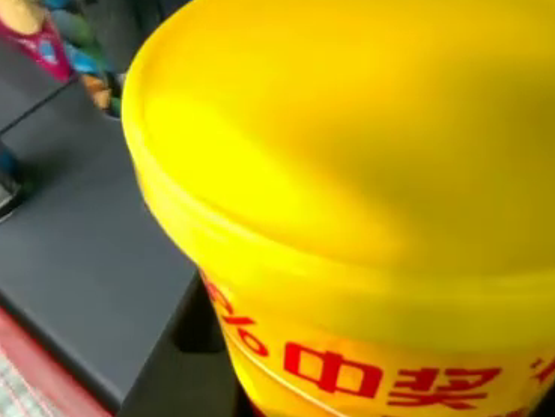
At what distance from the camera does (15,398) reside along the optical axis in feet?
4.14

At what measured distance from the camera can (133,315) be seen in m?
0.32

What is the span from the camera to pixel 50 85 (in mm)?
486

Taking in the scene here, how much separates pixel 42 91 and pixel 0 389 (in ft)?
3.54

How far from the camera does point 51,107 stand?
1.506ft

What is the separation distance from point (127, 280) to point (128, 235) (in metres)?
0.04

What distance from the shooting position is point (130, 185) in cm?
38.5

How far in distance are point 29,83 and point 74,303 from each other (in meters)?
0.26

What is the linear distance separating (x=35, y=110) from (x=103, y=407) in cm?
28.6

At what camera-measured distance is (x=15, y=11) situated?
18.78 inches

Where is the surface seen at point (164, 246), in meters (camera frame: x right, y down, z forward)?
(-0.076, 0.026, 0.346)

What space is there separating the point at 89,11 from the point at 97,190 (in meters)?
0.13

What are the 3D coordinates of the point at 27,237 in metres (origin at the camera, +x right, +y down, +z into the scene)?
(-0.177, 0.021, 0.369)

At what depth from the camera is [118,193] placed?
1.255ft

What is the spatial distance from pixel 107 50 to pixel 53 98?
12.3cm

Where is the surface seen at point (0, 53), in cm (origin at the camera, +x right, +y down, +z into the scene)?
(-28.1, -15.8, 53.7)

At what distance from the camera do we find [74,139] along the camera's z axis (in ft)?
1.40

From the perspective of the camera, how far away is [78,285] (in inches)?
13.23
